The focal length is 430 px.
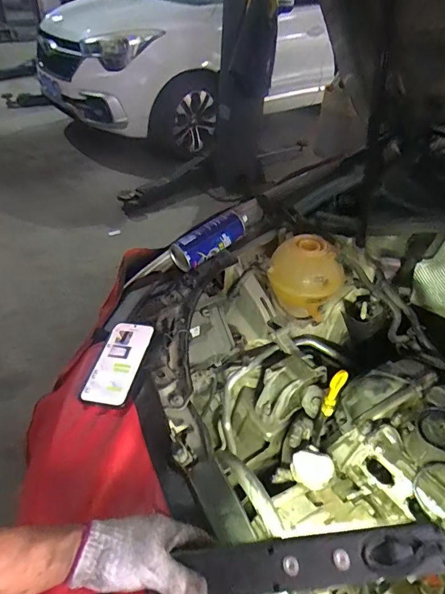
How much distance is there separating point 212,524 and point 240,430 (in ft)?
1.477

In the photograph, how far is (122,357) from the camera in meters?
0.700

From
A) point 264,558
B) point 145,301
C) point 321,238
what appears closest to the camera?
point 264,558

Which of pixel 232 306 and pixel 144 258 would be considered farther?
pixel 232 306

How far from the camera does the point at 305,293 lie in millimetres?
894

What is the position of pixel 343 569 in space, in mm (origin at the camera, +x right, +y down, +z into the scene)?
(118, 266, 419)

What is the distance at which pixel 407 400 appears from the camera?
743 mm

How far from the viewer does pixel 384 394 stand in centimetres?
75.1

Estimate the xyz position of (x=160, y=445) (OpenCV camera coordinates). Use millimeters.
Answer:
(-87, 207, 596)

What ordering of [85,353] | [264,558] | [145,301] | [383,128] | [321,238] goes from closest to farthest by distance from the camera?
[264,558] < [85,353] < [145,301] < [321,238] < [383,128]

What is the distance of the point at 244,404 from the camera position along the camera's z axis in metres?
0.983

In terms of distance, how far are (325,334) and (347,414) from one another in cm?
28.1

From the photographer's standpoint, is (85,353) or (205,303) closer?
(85,353)

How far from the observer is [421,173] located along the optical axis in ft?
3.532

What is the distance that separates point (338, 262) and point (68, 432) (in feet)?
1.919

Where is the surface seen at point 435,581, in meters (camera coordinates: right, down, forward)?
(0.349, 0.465, 0.706)

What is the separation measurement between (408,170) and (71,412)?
38.08 inches

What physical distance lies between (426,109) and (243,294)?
0.580 m

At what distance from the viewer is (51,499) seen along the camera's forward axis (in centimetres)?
55.6

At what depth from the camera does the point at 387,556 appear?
0.424 m

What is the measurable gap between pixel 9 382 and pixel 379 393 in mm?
1565

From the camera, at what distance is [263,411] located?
0.906 meters
